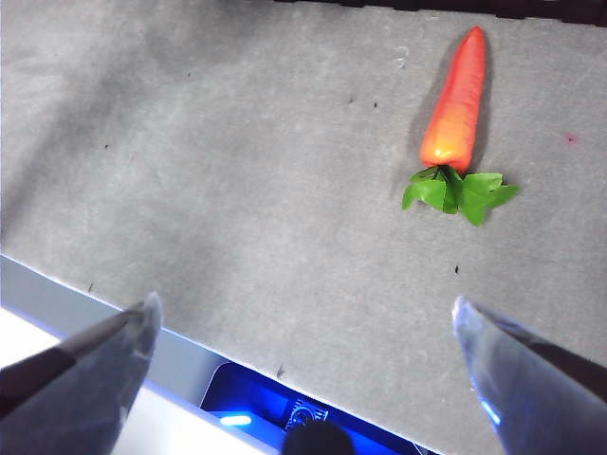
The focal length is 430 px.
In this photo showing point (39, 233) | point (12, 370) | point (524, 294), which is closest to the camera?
point (12, 370)

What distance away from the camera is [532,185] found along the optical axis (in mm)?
334

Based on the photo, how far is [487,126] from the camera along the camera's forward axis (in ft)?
1.173

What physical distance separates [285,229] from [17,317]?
31.5 cm

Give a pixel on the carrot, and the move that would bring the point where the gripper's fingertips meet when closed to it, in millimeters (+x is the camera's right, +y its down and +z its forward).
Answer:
(457, 100), offset (116, -126, 205)

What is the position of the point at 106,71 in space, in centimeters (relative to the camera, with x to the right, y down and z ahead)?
(-24.6, -18.6, 51.7)

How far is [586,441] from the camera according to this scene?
0.263 ft

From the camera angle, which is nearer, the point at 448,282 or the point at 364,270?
the point at 448,282

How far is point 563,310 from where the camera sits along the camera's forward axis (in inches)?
11.96

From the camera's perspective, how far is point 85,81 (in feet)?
1.716

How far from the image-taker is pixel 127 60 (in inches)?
20.12

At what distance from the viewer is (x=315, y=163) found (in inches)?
15.60

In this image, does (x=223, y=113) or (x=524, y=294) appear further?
(x=223, y=113)

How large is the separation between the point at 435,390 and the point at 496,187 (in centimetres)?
15.4

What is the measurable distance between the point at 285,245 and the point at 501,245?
0.177 meters

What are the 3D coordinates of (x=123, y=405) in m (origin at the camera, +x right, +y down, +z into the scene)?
(-0.047, 0.045, 0.107)

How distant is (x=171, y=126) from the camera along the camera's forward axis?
1.513 feet

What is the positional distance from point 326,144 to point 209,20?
0.224 meters
